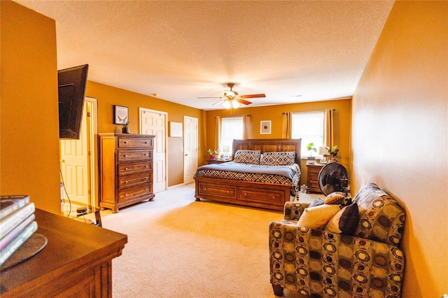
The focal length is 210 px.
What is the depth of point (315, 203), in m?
2.27
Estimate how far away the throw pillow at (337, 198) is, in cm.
192.3
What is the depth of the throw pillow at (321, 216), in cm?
167.0
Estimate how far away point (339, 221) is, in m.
1.50
